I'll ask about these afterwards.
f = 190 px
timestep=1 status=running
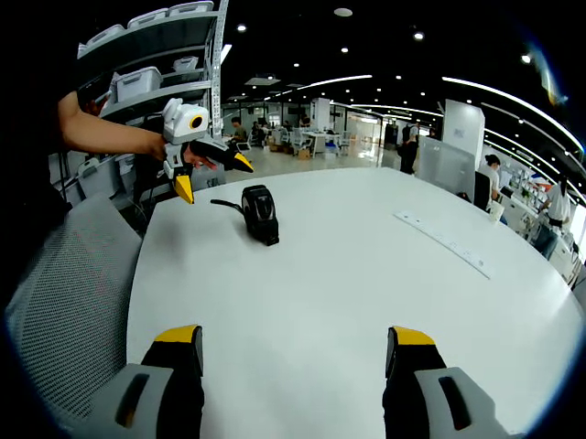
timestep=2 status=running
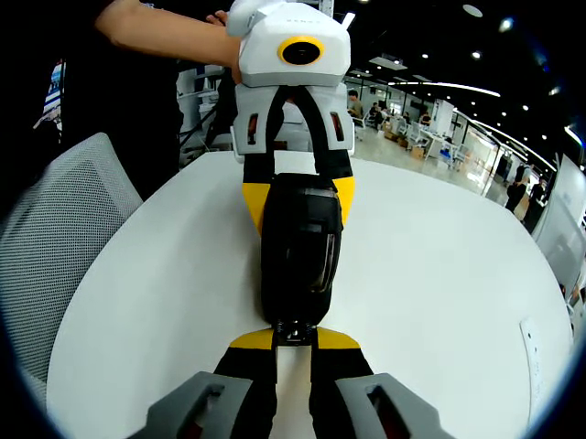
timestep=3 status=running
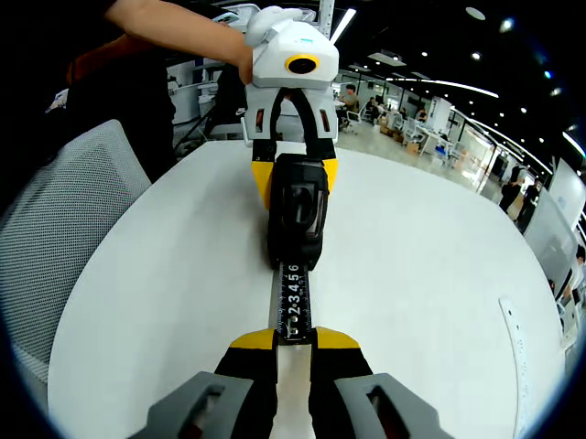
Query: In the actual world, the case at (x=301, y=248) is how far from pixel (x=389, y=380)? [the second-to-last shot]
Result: 0.075 m
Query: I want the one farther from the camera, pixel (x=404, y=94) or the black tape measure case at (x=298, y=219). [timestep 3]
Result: pixel (x=404, y=94)
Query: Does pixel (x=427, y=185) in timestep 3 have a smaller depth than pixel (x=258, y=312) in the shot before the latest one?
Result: no
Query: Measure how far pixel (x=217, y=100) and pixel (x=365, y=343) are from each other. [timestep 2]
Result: 1.175 m
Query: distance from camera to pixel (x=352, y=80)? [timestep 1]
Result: 3.659 m
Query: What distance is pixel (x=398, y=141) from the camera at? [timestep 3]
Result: 3.746 m
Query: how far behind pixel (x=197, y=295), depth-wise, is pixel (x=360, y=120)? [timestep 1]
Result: 4.374 m
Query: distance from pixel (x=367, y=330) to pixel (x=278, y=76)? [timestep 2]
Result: 0.196 m
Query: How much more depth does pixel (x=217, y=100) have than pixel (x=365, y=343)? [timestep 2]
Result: 0.699 m
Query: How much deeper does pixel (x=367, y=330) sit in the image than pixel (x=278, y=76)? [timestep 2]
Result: 0.025 m
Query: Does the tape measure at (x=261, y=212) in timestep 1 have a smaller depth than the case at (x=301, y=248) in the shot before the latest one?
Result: no
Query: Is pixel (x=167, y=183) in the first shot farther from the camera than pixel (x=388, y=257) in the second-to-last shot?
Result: yes
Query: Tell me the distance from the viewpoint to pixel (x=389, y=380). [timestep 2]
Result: 0.048 m
